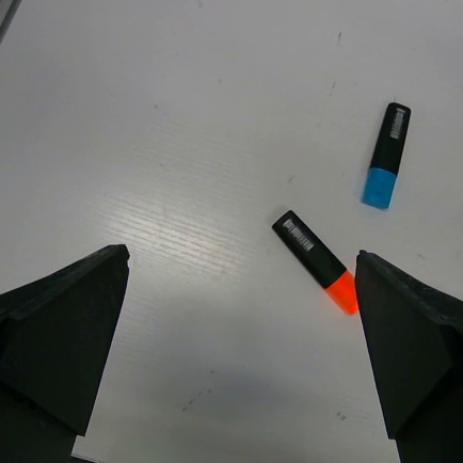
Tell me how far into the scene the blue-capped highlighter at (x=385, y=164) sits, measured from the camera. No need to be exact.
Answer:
39 centimeters from the camera.
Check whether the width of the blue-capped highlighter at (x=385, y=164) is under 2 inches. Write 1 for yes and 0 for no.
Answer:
1
